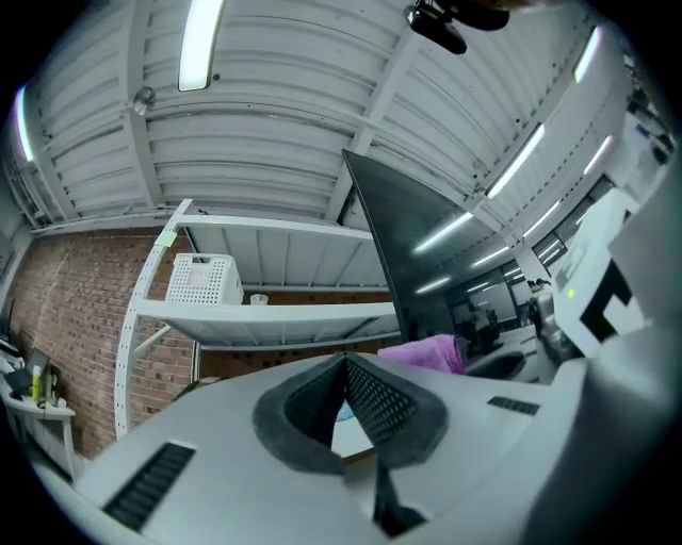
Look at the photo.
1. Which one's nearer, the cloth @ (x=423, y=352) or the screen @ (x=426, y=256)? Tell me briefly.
For the cloth @ (x=423, y=352) versus the screen @ (x=426, y=256), closer to the camera is the cloth.
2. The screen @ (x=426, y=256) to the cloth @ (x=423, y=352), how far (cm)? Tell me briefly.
Going straight from the screen @ (x=426, y=256) to the cloth @ (x=423, y=352) covers 16.0 cm.
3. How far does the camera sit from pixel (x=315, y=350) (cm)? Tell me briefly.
The range from the camera to pixel (x=315, y=350) is 105.2 cm.
